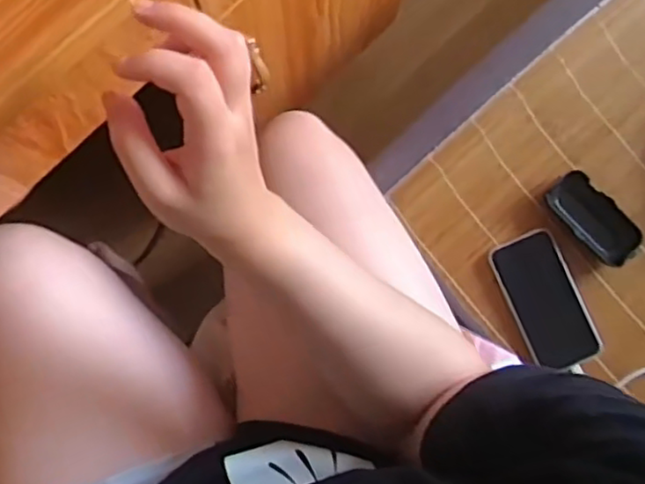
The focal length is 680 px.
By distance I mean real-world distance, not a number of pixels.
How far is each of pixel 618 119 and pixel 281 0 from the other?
0.416m

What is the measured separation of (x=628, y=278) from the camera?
28.84 inches

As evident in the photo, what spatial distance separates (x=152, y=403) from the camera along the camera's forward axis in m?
0.570

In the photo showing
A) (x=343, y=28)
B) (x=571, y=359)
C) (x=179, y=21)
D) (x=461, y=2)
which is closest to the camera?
(x=179, y=21)

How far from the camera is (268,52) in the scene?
2.355 ft

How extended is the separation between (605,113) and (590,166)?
0.084m

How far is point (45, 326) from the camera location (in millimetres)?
559

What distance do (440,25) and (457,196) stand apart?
74.6cm

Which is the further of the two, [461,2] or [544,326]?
[461,2]

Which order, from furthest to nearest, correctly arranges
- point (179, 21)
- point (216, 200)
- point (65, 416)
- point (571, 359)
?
point (571, 359)
point (65, 416)
point (216, 200)
point (179, 21)

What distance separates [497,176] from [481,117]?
2.70 inches

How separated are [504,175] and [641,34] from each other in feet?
0.698

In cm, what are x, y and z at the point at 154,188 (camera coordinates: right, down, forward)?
(-9.1, -2.9, 36.9)

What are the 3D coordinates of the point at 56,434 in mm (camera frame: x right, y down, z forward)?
(-211, 153, 544)

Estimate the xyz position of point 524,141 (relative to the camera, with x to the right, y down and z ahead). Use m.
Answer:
(0.221, -0.110, 0.733)

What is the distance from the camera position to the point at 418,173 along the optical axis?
0.724 metres

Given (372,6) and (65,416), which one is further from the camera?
(372,6)

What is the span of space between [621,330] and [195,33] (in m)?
0.592

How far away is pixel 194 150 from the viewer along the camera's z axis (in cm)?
36.1

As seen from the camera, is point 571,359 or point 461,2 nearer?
point 571,359

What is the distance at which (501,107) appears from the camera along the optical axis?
0.720 metres

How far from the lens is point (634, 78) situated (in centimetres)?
75.7

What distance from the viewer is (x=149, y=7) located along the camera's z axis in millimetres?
339
